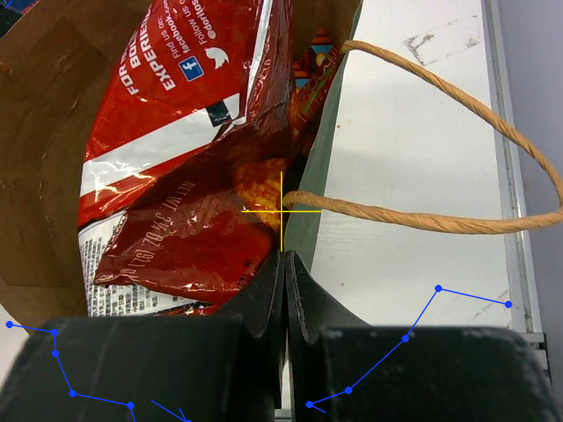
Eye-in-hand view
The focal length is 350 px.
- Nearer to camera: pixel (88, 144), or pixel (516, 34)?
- Pixel (88, 144).
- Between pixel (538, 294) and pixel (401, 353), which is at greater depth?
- Pixel (538, 294).
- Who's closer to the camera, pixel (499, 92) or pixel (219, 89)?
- Pixel (219, 89).
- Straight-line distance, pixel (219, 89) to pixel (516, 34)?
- Approx. 48.8 centimeters.
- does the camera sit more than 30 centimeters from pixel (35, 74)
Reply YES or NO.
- NO.
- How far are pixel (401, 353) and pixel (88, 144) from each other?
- Approx. 17.5 centimeters.
